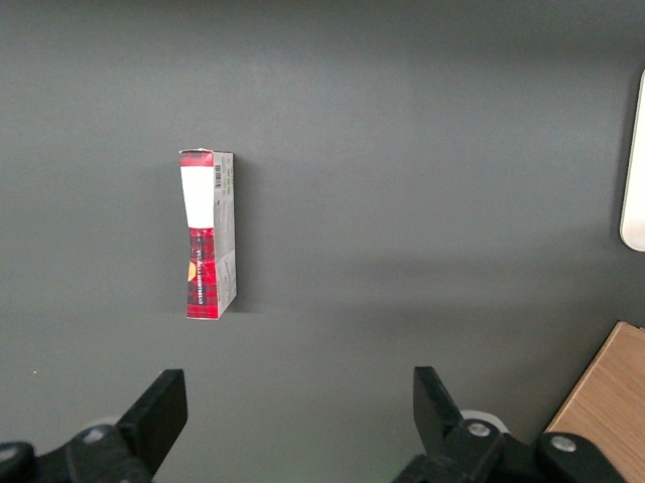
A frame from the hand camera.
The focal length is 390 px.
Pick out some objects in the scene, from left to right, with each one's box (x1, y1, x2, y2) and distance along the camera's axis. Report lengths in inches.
red plaid box: [179, 149, 237, 320], 17.8 in
brown wooden box: [547, 322, 645, 483], 22.0 in

